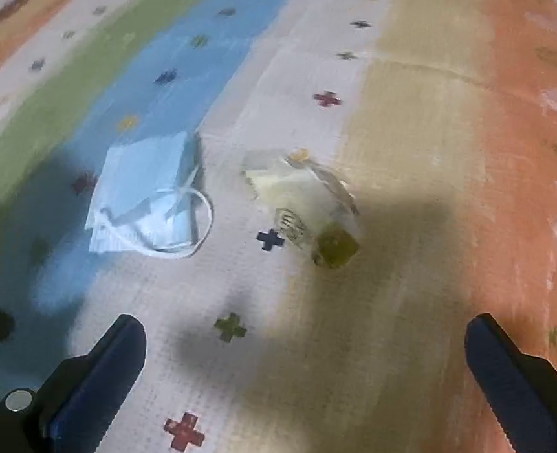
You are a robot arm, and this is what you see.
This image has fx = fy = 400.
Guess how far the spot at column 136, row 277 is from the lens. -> around 220 millimetres
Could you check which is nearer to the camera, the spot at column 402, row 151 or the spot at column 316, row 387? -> the spot at column 316, row 387
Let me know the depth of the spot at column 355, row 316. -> around 197 millimetres
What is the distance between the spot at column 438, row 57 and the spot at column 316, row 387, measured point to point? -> around 276 millimetres
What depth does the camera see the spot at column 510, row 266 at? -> around 200 millimetres
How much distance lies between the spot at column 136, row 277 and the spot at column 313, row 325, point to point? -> around 104 millimetres
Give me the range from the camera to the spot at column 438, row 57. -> around 297 millimetres
